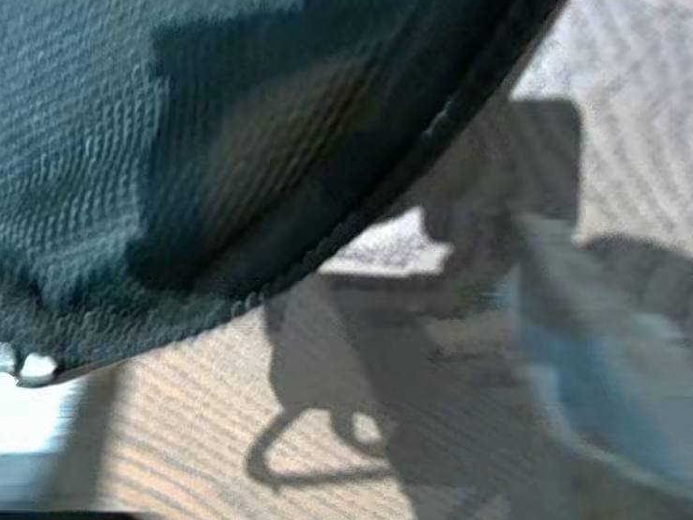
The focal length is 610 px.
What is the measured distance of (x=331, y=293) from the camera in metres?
0.231

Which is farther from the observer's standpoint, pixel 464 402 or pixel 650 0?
pixel 464 402

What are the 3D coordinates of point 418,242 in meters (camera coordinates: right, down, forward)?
(0.025, -0.006, 0.224)

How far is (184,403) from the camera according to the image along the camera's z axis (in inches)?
9.69

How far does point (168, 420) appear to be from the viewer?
0.249 metres

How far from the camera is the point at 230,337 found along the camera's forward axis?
0.781 ft

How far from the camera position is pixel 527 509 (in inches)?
9.62

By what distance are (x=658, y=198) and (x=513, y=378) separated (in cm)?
7.9

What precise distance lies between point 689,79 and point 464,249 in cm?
8.8

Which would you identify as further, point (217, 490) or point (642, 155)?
point (217, 490)

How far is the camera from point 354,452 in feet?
0.803

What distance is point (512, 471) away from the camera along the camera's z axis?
24.1cm

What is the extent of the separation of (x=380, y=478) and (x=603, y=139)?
0.492 feet

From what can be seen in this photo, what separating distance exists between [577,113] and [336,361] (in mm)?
122

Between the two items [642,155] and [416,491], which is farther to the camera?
[416,491]

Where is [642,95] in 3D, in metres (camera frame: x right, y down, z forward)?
(0.095, -0.053, 0.208)

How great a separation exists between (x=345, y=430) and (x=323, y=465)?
1.9 centimetres

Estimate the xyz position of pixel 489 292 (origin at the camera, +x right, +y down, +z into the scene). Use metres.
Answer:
(0.051, 0.012, 0.226)

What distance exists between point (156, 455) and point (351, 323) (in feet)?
0.341

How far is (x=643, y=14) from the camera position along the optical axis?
0.202 meters

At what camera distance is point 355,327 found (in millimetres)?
233
